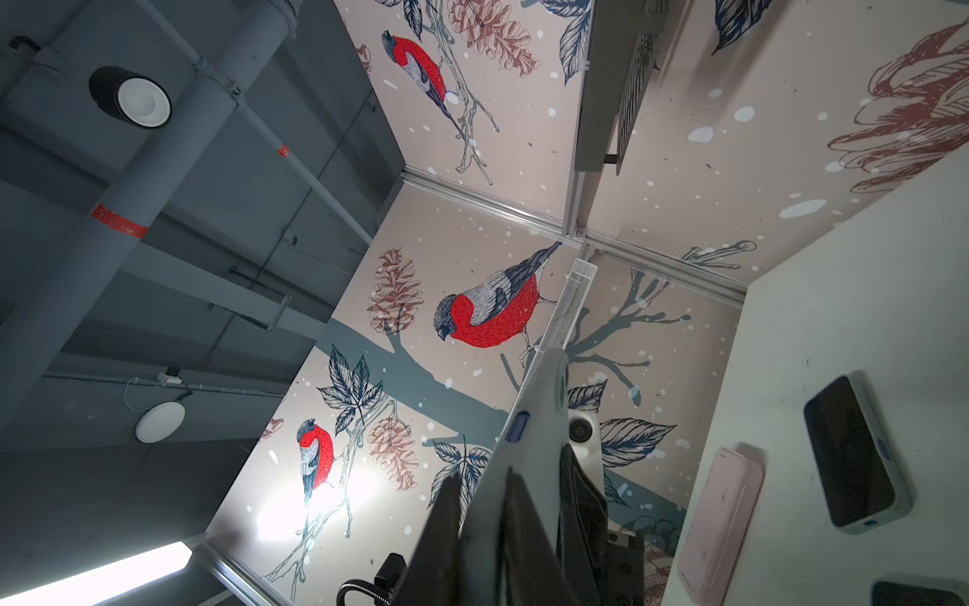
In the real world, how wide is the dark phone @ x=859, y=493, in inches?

about 2.3 inches

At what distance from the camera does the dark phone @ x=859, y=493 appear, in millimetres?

about 324 millimetres

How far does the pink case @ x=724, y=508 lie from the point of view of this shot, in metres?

about 0.485 metres

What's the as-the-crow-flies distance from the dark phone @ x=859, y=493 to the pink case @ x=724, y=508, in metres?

about 0.193 metres

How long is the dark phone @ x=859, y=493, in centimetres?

about 13.6 centimetres

